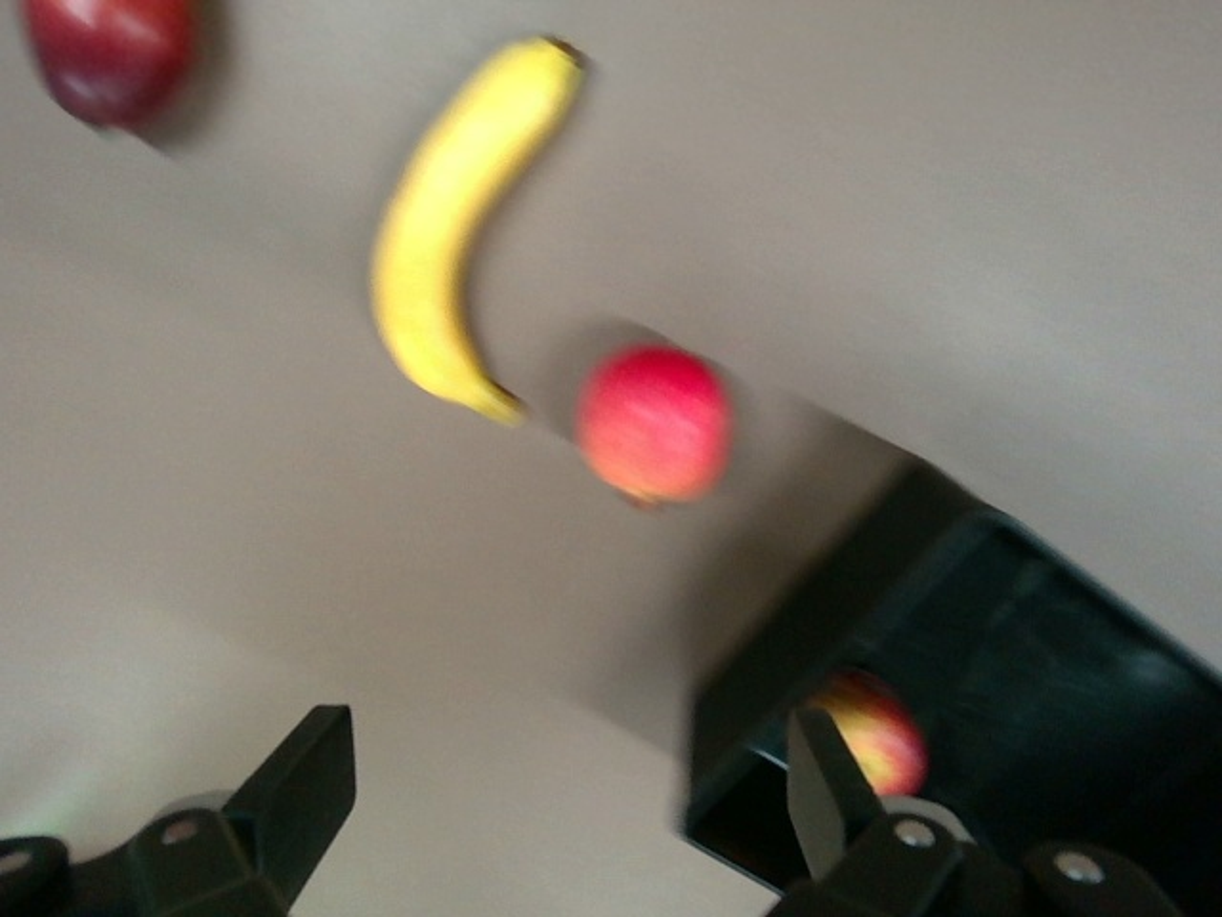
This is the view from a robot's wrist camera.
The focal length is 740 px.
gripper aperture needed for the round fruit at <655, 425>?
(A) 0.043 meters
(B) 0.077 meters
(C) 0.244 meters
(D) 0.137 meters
B
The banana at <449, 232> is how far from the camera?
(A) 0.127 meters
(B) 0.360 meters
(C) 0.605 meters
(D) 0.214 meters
B
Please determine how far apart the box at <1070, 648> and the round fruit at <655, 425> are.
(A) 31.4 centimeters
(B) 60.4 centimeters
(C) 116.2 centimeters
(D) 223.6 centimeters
A
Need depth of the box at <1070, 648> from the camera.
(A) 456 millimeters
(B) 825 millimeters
A
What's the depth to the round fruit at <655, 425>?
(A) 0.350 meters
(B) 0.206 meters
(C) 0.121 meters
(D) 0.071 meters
A
